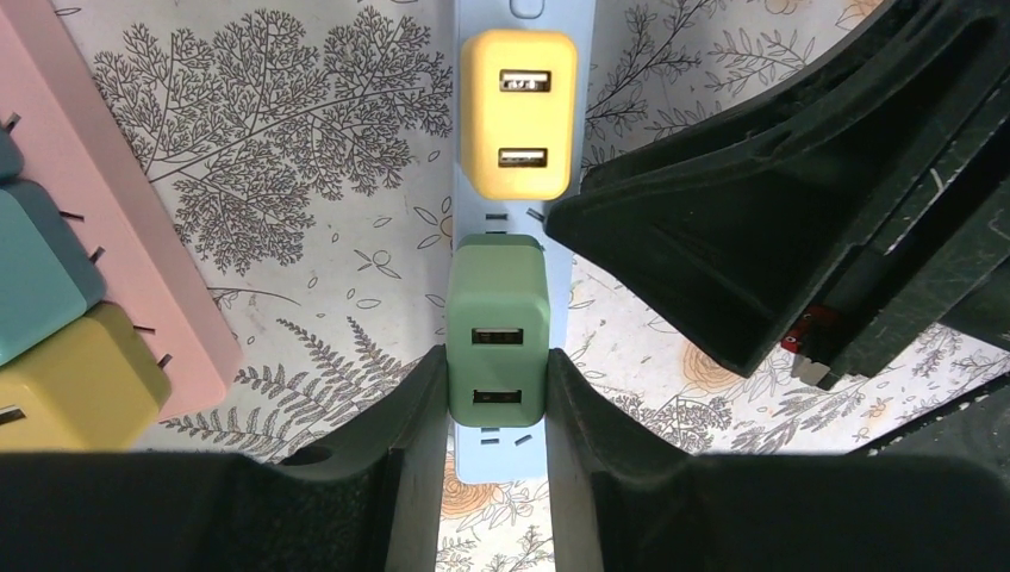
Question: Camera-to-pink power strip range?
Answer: approx. 150 millimetres

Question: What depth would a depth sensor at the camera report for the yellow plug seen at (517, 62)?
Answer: approx. 119 millimetres

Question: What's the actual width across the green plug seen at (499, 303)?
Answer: approx. 24 millimetres

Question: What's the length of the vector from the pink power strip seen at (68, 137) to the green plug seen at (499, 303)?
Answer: approx. 140 millimetres

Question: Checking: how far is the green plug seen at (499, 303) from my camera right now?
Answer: approx. 120 millimetres

